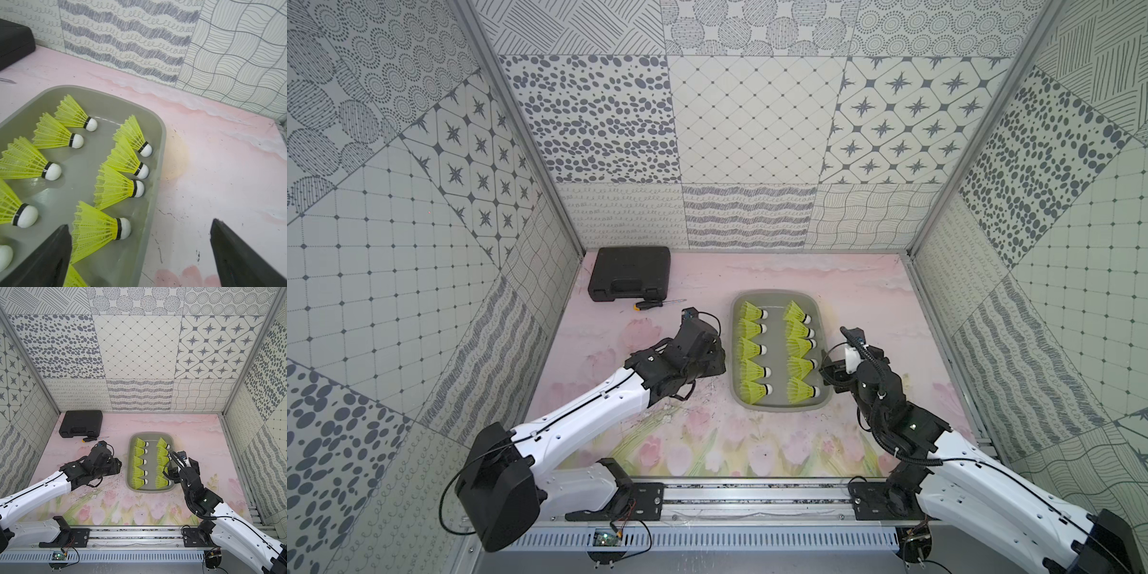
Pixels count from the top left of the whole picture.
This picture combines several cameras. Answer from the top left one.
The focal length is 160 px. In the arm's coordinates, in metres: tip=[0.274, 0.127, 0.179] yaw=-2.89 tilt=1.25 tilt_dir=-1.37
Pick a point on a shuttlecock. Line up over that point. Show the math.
Shuttlecock: pixel (98, 228)
Spot straight below the gripper: (119, 273)
Offset right in the image ≈ -0.032 m
Offset up in the image ≈ 0.035 m
Image right, in the arm's axes = (cos(yaw), sin(yaw)) = (cos(-2.89), sin(-2.89)) = (-0.969, -0.249)
Image up, in the arm's axes = (-sin(yaw), cos(yaw)) = (0.249, -0.969)
Move = offset right × image right + offset up × image up = -0.032 × (-0.969, -0.249) + 0.035 × (0.249, -0.969) = (0.040, -0.026) m
New position = tip + move = (0.274, 0.127) + (0.040, -0.026) = (0.314, 0.101) m
Length of the move = √(0.040² + (-0.026)²) = 0.048 m
Lined up already (within 0.02 m)? 0.048 ≥ 0.02, so no
